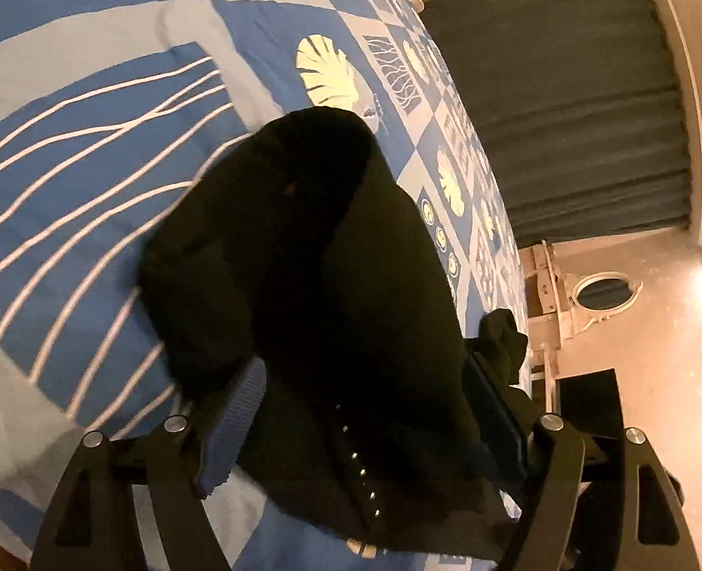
camera to the dark screen near <590, 405> distance pls
Report lengths in meters. No need to be exact.
around 1.64m
camera to point <196, 115> distance pls
Report lengths in meters. No need to be exact.
around 0.12m
camera to point <571, 113> distance pls
Report lengths in meters. No need to be exact.
around 2.12m
camera to point <260, 514> distance pls
Report lengths in meters. No need to be exact.
around 0.11m
camera to point <487, 153> distance pls
Report lengths in meters. No need to be exact.
around 2.69m
